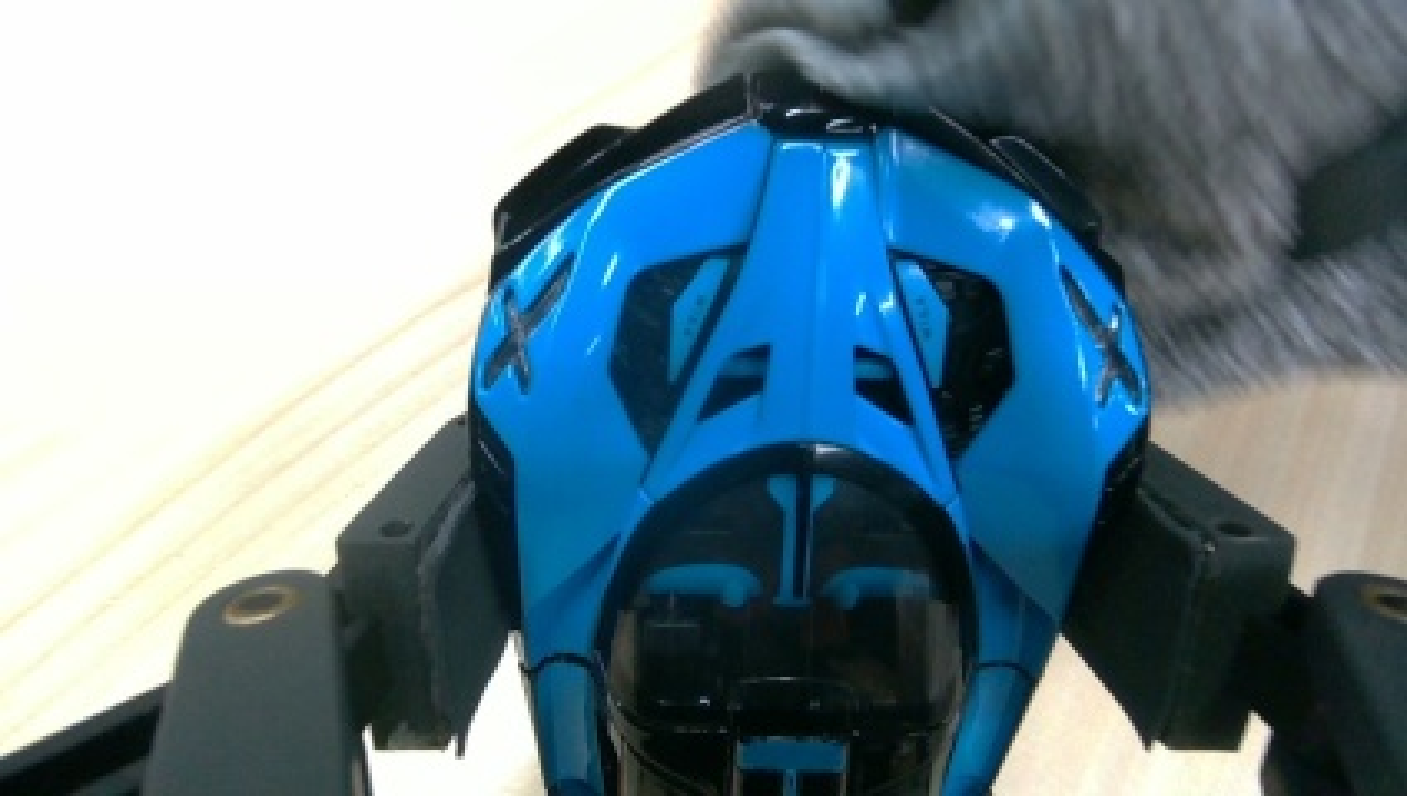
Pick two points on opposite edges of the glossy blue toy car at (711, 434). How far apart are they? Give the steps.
Actual size: about 6.2 cm
Edges: (472, 434), (1143, 434)
Apparent size = 1143 - 472 = 671 px
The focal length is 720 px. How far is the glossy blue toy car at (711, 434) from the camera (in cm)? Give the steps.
Distance from the camera = focal length * actual size / apparent size = 720 * 6.2 / 671 = 6.7 cm
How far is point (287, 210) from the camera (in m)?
0.22
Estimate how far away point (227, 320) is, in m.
0.20
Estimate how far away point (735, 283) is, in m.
0.06
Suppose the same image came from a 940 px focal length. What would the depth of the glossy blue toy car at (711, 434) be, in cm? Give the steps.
Distance from the camera = focal length * actual size / apparent size = 940 * 6.2 / 671 = 8.7 cm
